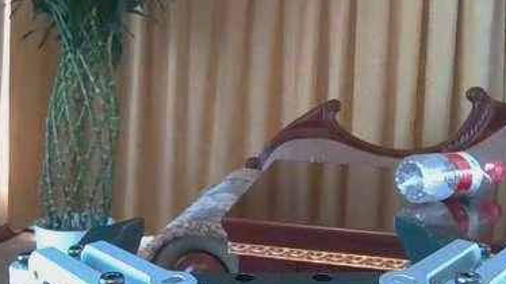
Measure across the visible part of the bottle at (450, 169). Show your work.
True size ≈ 6.0 cm
Endpoints: (449, 152), (452, 197)
Size in the image = √((452 − 449)² + (197 − 152)²) = 45 px
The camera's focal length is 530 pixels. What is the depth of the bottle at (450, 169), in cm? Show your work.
Distance from the camera = focal length × true size ÷ size in the image = 530 × 6.0 ÷ 45 = 70.7 cm
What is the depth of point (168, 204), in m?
2.824
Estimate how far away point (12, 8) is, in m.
2.883
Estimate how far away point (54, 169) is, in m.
2.192
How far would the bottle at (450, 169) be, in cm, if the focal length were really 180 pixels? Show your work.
Distance from the camera = focal length × true size ÷ size in the image = 180 × 6.0 ÷ 45 = 24.0 cm
